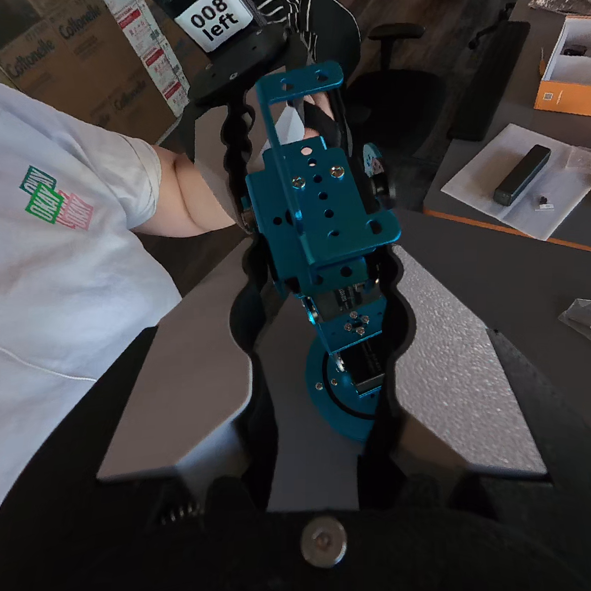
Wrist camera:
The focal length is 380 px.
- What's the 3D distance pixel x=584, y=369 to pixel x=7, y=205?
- 20.6 in
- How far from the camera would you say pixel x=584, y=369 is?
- 13.7 in
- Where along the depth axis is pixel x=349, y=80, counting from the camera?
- 95.2 in
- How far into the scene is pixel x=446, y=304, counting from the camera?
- 3.8 in
